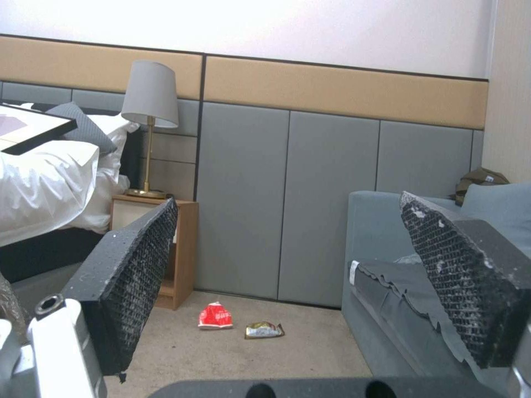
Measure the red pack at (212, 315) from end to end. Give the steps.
Actual size: about 15.0 cm
Opposite edges: (199, 315), (230, 315)
Apparent size = 230 - 199 = 31 px
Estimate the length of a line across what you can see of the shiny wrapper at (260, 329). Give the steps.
Actual size: about 18.3 cm
Opposite edges: (245, 330), (282, 328)
Apparent size = sqrt((282 - 245)^2 + (330 - 328)^2) = 37 px
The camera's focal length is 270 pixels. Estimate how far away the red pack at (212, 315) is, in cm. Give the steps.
Distance from the camera = focal length * actual size / apparent size = 270 * 15.0 / 31 = 130.6 cm
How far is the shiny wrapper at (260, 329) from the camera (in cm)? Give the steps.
Distance from the camera = focal length * actual size / apparent size = 270 * 18.3 / 37 = 133.5 cm
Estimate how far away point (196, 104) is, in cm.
169.1
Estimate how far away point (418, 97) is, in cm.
163.2
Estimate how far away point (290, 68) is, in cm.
166.5
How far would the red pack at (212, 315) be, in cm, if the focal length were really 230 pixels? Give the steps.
Distance from the camera = focal length * actual size / apparent size = 230 * 15.0 / 31 = 111.3 cm
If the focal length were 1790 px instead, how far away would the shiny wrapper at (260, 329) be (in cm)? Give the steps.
Distance from the camera = focal length * actual size / apparent size = 1790 * 18.3 / 37 = 885.3 cm
